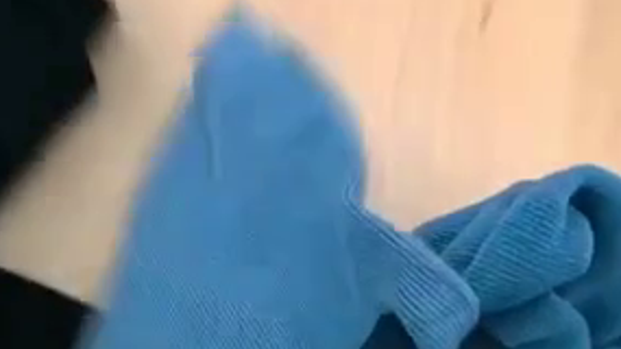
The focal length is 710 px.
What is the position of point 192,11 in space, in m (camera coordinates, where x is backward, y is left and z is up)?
(-0.189, 0.030, 0.041)

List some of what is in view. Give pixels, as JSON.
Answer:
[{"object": "soft bright-blue knitted garment", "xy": [314, 319]}]

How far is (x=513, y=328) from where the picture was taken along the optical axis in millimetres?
102

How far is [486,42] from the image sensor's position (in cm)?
20.1

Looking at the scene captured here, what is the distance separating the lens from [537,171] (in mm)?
192

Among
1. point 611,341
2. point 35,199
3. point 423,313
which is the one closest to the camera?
point 423,313

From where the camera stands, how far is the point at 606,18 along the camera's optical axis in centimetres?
21.0

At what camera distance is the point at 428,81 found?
194mm

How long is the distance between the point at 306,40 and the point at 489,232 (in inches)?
3.97

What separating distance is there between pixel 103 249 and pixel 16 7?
0.182ft

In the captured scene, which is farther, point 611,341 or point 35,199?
point 35,199

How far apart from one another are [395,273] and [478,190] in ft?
0.306

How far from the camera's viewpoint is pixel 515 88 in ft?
0.651

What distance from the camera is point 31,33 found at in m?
0.160

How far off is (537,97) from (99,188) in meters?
0.120

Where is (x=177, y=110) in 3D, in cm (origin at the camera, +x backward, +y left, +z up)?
(-17.9, 3.2, 1.5)

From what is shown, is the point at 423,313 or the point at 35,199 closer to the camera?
the point at 423,313

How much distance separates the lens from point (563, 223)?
0.347 ft
